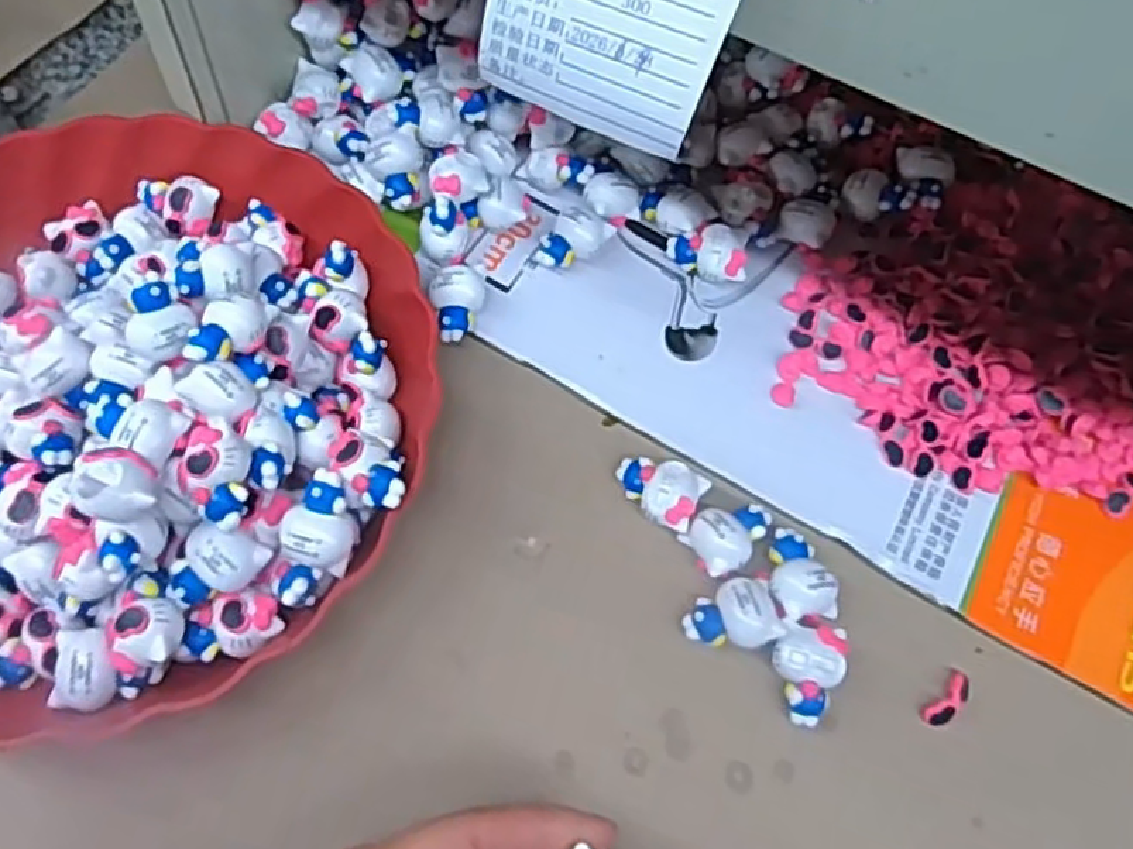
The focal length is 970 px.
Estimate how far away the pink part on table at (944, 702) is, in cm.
36.3
